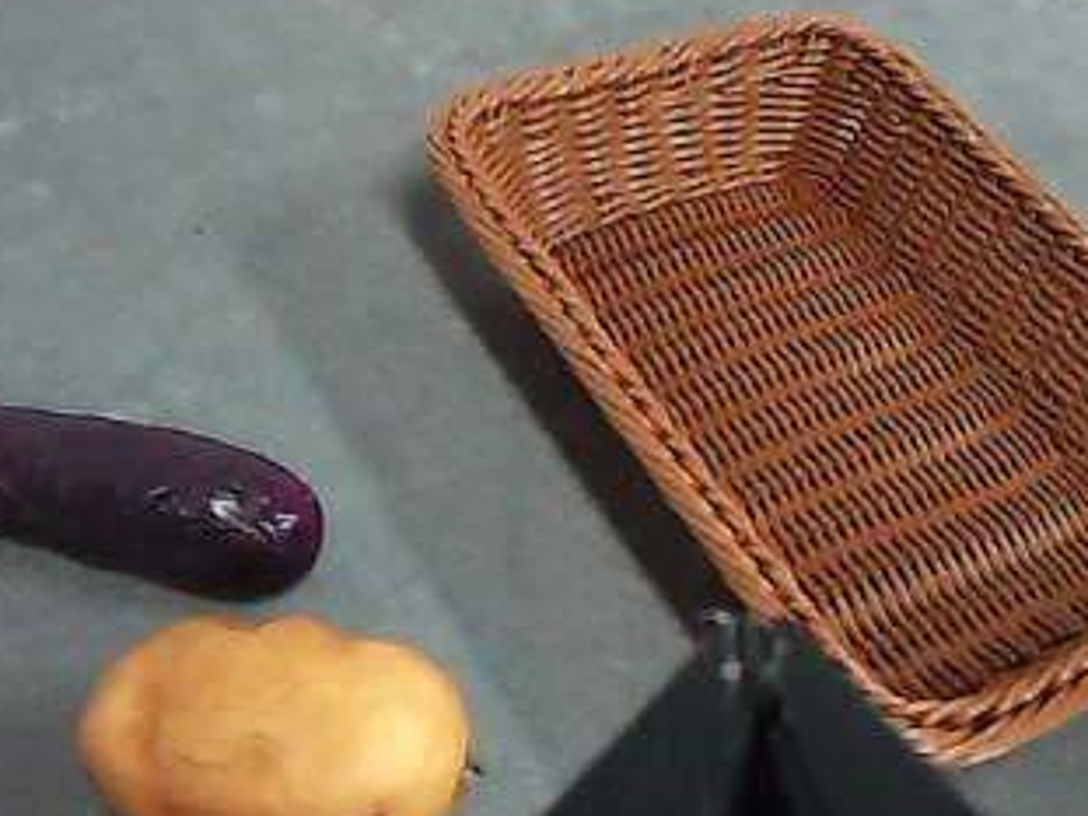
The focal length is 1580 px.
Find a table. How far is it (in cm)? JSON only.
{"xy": [33, 68], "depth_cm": 62.9}
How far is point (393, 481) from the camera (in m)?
0.51
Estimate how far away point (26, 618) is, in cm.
45.5
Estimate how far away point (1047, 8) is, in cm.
80.0
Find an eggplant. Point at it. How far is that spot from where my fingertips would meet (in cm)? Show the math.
Where the fingertips would meet: at (756, 670), depth ≈ 13.3 cm
Eggplant: at (47, 488), depth ≈ 44.8 cm
Forward = object depth - fingertip depth = 44.8 - 13.3 = 31.5 cm
Right of the fingertips ≈ -20.0 cm
Down from the fingertips ≈ 1.2 cm
Distance = sqrt(forward^2 + right^2 + down^2) = sqrt(31.5^2 + (-20.0)^2 + 1.2^2) = 37.3 cm
